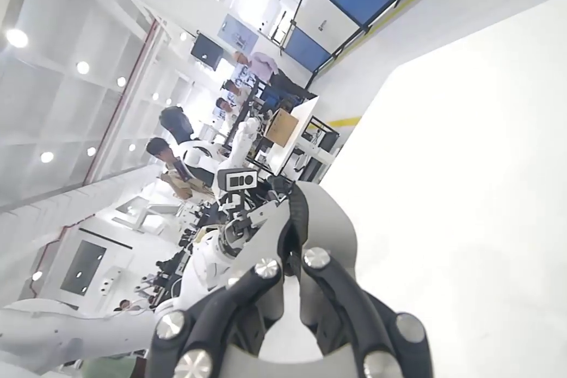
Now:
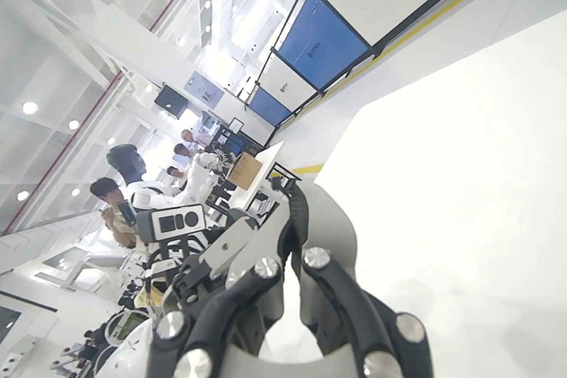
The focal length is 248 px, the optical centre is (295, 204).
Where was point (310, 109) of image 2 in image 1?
[352, 49]
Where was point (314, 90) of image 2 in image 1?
[357, 26]
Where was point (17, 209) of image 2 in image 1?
[89, 163]
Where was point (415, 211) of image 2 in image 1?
[423, 186]
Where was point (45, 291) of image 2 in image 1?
[121, 232]
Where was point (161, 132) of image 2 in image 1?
[199, 85]
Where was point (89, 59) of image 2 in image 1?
[126, 10]
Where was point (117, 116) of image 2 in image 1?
[157, 69]
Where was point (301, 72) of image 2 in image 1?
[341, 4]
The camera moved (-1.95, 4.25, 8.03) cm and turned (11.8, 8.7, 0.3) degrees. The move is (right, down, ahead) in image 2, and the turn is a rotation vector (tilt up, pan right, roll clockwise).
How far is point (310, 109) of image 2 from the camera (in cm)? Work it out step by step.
In image 1: (352, 49)
Lens distortion: small
Without the rotation = (352, 49) rotated by (-11.8, -8.7, -0.3) degrees = (309, 115)
Shift in y = 115 - 109 = 6 px, too small to triangulate
Depth ≈ 383.9 cm
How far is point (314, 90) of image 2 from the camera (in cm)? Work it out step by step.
In image 1: (357, 26)
Lens distortion: small
Without the rotation = (357, 26) rotated by (-11.8, -8.7, -0.3) degrees = (313, 97)
Shift in y = 97 - 90 = 7 px, too small to triangulate
Depth ≈ 368.1 cm
